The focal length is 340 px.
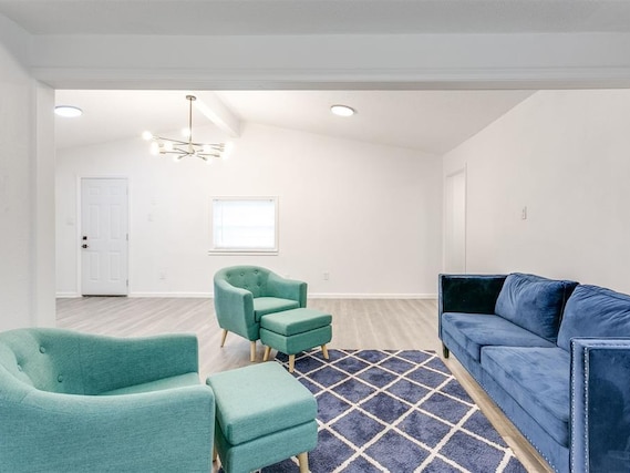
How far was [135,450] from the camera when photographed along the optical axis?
1.09 meters

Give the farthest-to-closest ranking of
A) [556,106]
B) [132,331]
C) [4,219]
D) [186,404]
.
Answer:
[132,331] > [556,106] > [4,219] > [186,404]

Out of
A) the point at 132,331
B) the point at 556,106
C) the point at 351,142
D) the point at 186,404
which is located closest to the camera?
the point at 186,404

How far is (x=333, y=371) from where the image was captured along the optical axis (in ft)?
9.06

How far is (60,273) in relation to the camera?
5866mm

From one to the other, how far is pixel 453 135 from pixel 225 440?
436 cm

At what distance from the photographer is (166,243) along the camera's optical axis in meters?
5.86

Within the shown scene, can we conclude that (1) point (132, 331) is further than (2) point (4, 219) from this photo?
Yes

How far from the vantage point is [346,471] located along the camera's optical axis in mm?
1632

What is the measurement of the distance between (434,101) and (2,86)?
130 inches

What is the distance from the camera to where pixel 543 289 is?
7.70 feet

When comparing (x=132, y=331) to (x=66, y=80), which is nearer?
(x=66, y=80)

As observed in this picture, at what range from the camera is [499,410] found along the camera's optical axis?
214 cm

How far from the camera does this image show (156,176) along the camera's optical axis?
583 cm

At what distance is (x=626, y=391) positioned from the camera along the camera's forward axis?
1246mm

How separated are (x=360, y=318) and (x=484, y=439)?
2.58 meters

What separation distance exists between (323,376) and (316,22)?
2404 millimetres

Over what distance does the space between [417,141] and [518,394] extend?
4.02 metres

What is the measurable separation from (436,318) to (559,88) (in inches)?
123

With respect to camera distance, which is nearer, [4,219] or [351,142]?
[4,219]

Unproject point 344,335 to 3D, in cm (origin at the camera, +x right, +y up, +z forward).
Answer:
(33, -108, 372)

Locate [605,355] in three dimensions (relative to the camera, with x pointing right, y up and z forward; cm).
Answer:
(111, -45, 125)

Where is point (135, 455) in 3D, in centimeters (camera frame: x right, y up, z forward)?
(-56, -69, 109)
